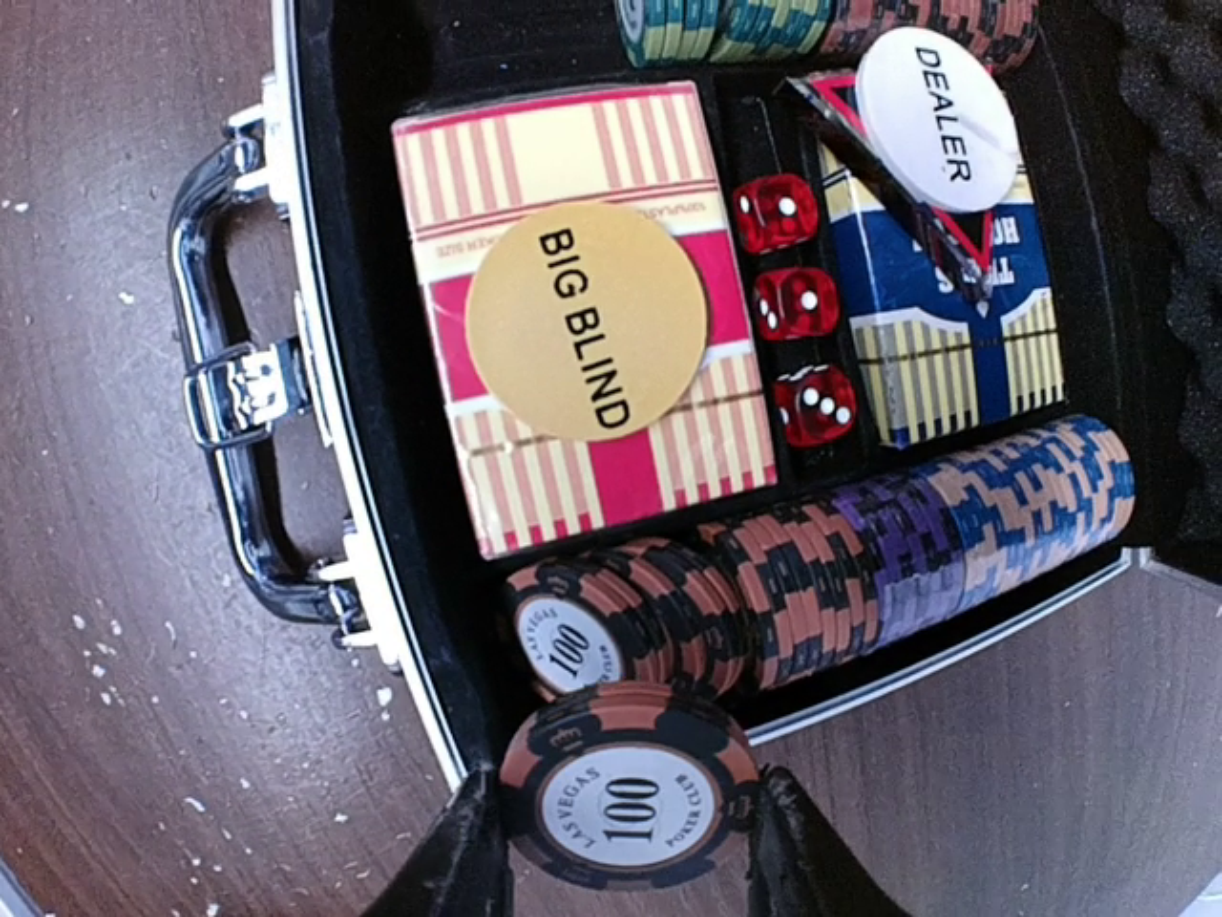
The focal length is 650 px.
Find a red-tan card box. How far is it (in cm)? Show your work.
Position in the image: (527, 482)
Opposite edges: (435, 340), (735, 275)
Size in pixels = sqrt((735 - 435)**2 + (340 - 275)**2) = 307 px
Real size ~ 6.2 cm
Distance = focal length * real size / size in pixels = 650 * 6.2 / 307 = 13.1 cm
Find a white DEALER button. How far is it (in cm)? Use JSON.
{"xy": [938, 113], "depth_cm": 12.2}
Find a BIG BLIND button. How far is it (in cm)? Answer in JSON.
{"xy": [587, 321], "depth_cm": 12.2}
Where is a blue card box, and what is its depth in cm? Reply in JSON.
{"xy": [957, 306], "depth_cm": 14.2}
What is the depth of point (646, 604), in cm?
12.6
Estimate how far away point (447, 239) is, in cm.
11.9
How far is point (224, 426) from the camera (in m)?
0.12
